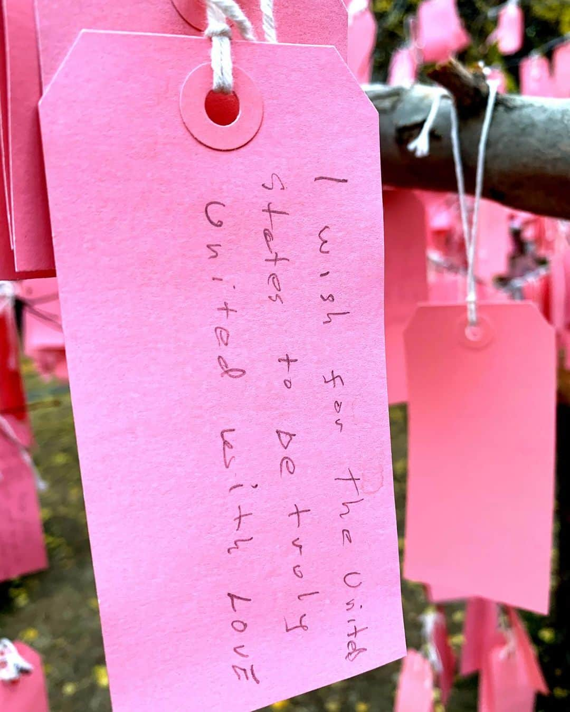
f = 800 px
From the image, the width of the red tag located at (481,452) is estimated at 0.059 meters.
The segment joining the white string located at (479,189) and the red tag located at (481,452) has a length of 0.107 meters.
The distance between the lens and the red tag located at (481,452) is 0.329 meters.
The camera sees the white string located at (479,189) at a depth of 0.313 meters.
